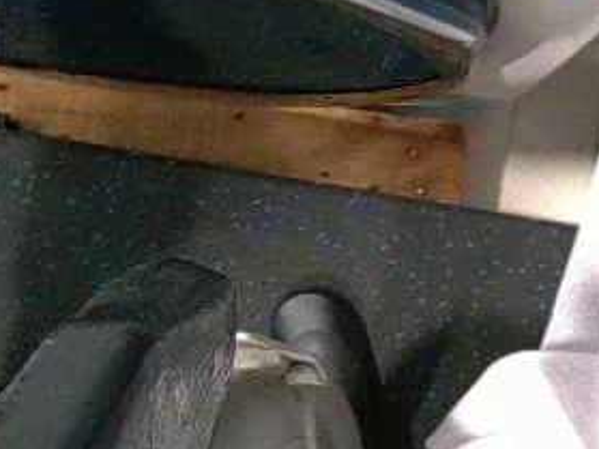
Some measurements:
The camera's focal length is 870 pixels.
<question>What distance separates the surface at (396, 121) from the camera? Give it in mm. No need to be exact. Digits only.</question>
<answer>704</answer>
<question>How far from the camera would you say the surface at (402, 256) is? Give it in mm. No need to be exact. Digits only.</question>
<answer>637</answer>
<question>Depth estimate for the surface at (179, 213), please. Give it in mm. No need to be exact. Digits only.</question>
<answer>654</answer>
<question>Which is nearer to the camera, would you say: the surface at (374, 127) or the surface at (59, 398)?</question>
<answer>surface at (59, 398)</answer>
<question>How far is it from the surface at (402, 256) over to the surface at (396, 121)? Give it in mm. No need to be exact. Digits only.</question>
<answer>126</answer>
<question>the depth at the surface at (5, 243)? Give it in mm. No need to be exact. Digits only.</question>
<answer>668</answer>
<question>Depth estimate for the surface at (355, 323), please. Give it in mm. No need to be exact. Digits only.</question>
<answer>633</answer>
